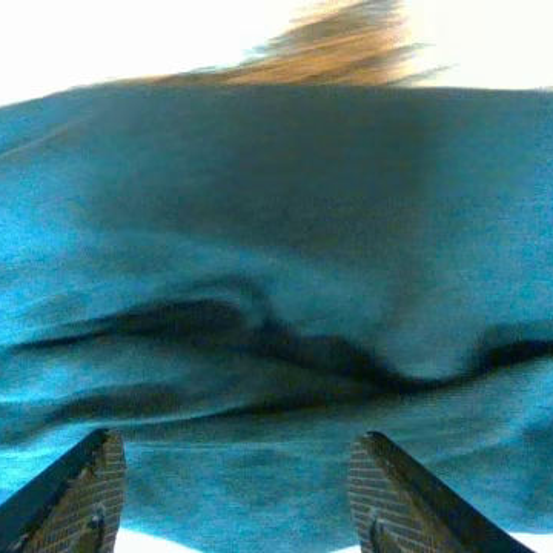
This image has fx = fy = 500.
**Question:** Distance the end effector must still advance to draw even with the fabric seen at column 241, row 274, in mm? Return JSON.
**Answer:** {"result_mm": 43}

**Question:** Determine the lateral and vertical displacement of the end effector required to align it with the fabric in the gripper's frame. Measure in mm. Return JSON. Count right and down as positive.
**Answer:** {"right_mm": 2, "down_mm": -19}

